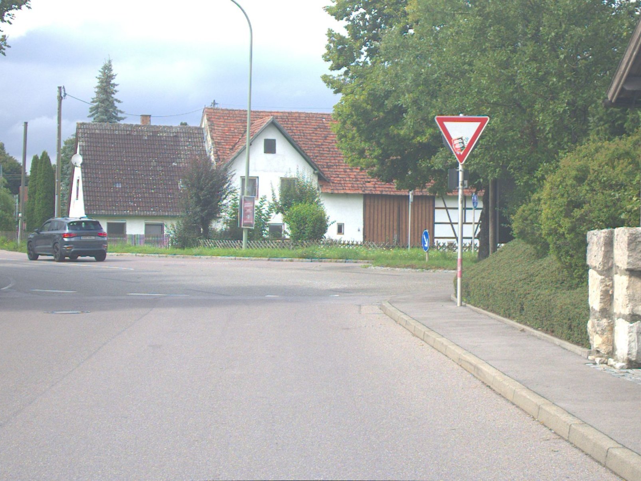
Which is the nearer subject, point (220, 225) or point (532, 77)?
point (532, 77)

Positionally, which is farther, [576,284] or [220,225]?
[220,225]

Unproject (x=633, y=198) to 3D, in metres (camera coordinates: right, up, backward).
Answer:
(3.11, 0.42, -13.69)

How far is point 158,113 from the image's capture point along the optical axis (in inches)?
3132

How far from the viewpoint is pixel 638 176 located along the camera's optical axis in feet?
48.5

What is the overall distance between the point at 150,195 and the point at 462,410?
214 feet

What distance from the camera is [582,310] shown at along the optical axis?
14.4 meters

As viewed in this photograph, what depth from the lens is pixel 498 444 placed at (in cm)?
946

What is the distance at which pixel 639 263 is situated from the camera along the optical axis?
41.9 feet

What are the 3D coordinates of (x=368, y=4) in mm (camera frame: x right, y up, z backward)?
(1407, 6807, -39872)

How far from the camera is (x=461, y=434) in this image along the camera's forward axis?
9.99 m

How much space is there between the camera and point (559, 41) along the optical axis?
70.8 ft

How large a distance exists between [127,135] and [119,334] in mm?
60311

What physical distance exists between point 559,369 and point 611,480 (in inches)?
193

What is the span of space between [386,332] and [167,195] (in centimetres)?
5772

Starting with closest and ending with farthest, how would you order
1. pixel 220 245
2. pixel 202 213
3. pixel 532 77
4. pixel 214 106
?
pixel 532 77
pixel 220 245
pixel 202 213
pixel 214 106

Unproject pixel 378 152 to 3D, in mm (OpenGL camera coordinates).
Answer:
(1664, 2479, -39220)

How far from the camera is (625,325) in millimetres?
13230

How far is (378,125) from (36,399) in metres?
28.1

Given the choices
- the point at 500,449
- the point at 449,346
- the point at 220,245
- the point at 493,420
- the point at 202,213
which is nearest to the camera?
the point at 500,449

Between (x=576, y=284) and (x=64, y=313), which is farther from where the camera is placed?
(x=64, y=313)

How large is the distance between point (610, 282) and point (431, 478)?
5.62 m

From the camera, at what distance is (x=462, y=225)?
80046 mm
